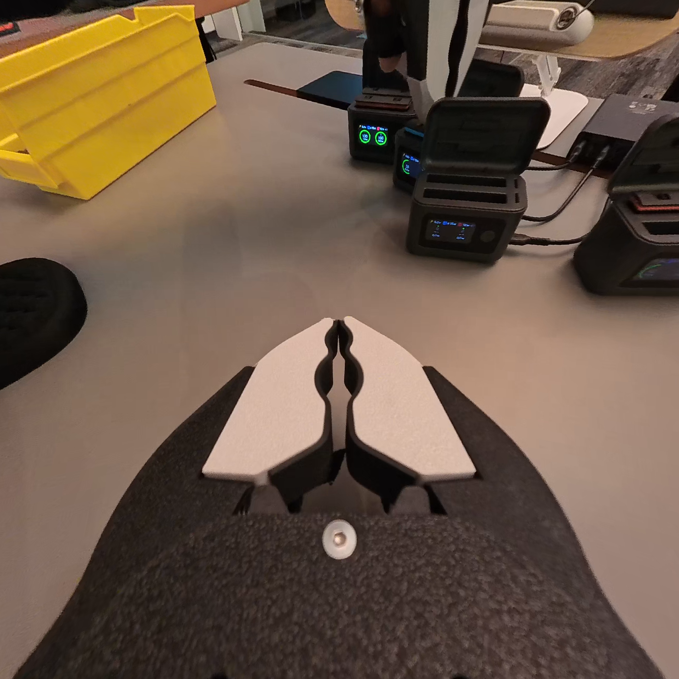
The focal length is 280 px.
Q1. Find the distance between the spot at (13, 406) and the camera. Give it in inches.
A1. 7.8 inches from the camera.

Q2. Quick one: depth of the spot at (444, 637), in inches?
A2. I'd estimate 1.6 inches.

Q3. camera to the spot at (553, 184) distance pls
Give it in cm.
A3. I'd say 27.6 centimeters.

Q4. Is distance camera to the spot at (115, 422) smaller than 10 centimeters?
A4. No

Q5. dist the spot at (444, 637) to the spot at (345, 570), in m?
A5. roughly 0.015 meters

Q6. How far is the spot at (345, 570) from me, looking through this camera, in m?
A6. It's roughly 0.046 meters from the lens.

